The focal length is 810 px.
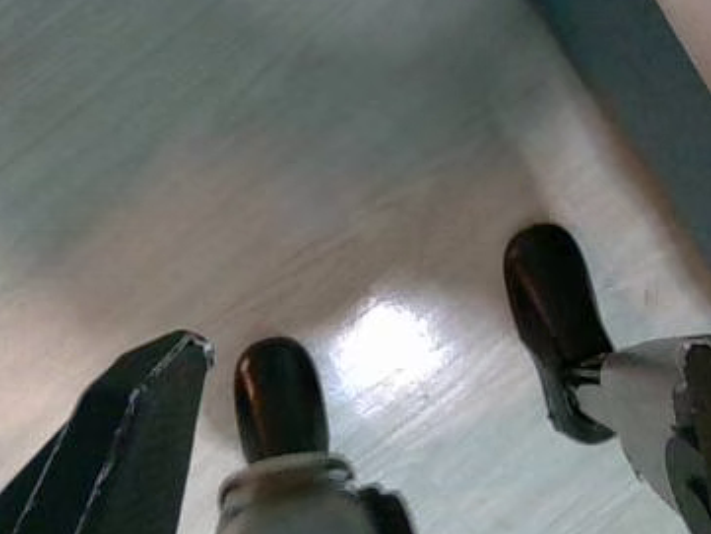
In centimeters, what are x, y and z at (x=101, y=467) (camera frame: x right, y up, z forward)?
(-2.4, -1.9, 7.8)

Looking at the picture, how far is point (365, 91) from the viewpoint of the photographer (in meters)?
0.626

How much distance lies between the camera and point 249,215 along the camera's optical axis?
0.626 meters

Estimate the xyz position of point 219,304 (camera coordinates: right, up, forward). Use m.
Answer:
(-0.105, -0.029, 0.629)

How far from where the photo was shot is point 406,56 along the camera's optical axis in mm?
625

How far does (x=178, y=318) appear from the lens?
0.630 metres

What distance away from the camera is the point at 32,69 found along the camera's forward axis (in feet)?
1.998

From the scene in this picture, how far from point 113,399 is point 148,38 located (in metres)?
0.574

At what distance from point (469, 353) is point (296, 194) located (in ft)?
0.615

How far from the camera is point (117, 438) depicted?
8.2 centimetres

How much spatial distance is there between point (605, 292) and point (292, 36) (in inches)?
12.69

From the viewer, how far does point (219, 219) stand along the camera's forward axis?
2.048 ft

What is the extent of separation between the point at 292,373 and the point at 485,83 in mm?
273

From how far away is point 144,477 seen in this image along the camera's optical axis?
0.087 m

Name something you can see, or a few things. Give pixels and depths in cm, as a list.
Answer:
- pale wood floor (60,81): 61.1 cm
